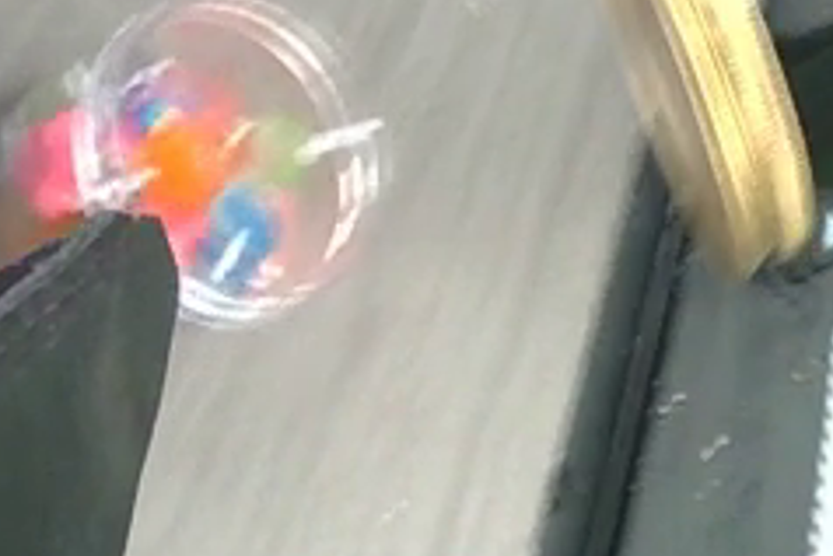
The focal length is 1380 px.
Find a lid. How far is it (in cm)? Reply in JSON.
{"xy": [687, 54], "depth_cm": 18.8}
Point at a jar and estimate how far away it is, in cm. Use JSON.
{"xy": [194, 166], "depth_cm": 35.0}
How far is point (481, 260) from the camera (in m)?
0.478
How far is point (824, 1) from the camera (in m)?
0.719
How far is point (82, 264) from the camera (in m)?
0.124
